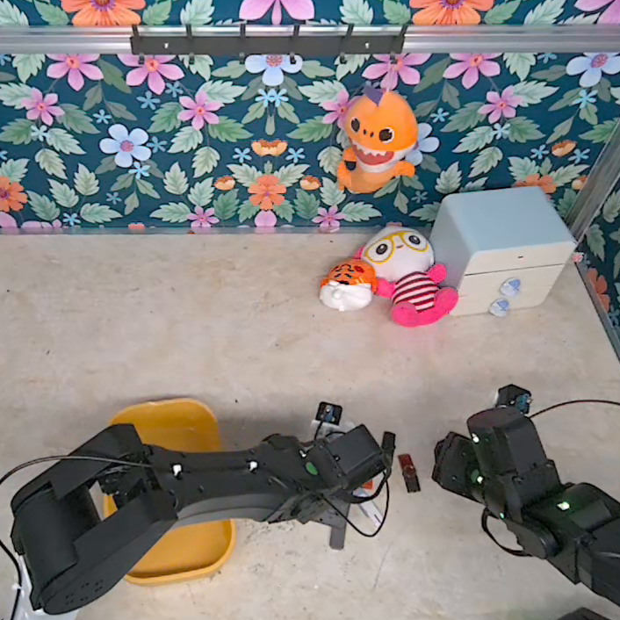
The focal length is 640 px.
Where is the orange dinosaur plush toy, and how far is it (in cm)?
(381, 127), 97.9 cm
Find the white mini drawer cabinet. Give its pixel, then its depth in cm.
(499, 251), 100.8 cm
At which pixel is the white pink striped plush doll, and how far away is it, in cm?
(399, 260), 109.9 cm
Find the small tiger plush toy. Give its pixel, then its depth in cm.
(349, 283), 107.6 cm
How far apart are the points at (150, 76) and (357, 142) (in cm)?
34.5
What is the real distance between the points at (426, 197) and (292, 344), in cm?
40.0
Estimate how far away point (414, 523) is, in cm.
88.8
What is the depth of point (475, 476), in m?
0.744
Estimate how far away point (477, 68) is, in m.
1.010
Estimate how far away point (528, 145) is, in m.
1.122
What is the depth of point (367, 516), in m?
0.881
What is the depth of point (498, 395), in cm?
79.6
